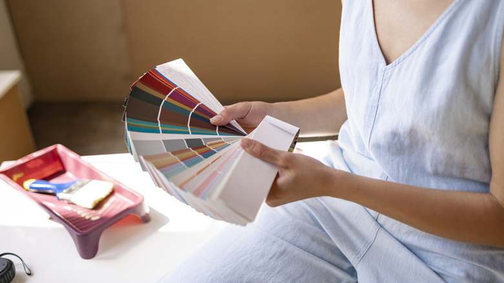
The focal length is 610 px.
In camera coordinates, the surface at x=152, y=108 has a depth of ninety-nine centimetres.
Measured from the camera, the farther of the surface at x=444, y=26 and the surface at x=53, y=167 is the surface at x=53, y=167.
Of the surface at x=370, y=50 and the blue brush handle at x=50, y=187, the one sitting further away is the blue brush handle at x=50, y=187.
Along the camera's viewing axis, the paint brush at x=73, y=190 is one hundred seventeen centimetres out.
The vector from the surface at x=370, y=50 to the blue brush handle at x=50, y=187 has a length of sixty-six centimetres.
